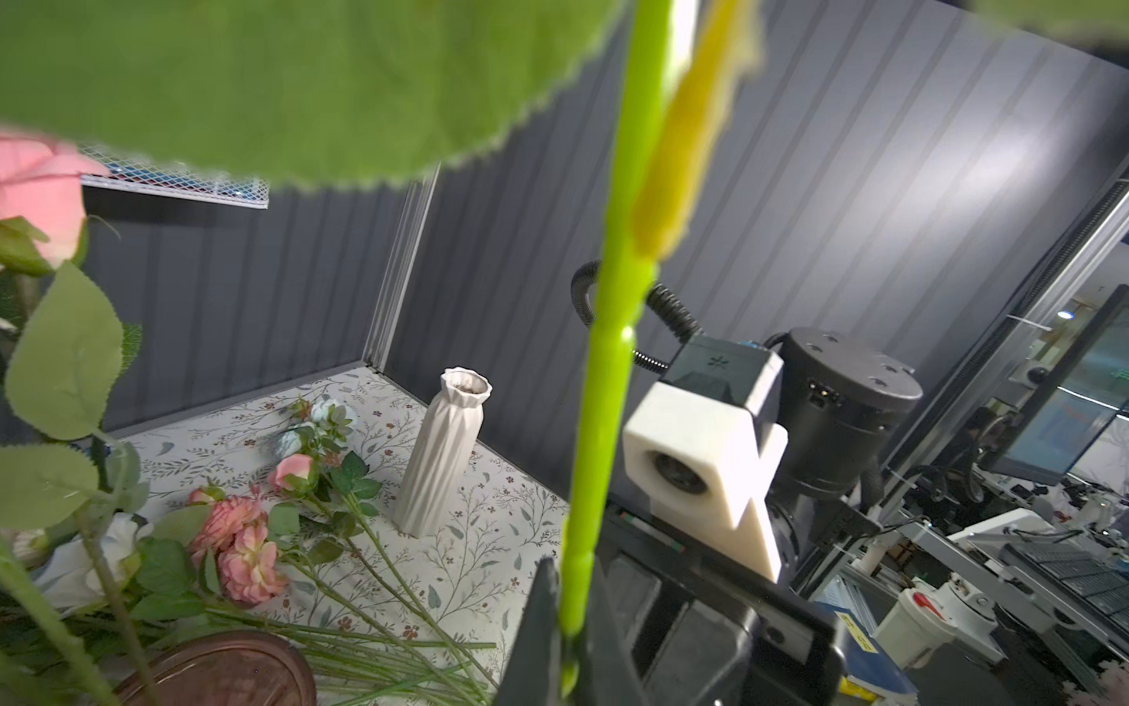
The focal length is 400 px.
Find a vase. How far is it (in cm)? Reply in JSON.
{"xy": [453, 422], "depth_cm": 53.6}
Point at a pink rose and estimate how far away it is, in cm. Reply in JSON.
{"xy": [253, 582], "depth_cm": 41.4}
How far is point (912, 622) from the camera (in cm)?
74.8
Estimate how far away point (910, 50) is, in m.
0.568
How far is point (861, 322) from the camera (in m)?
0.650
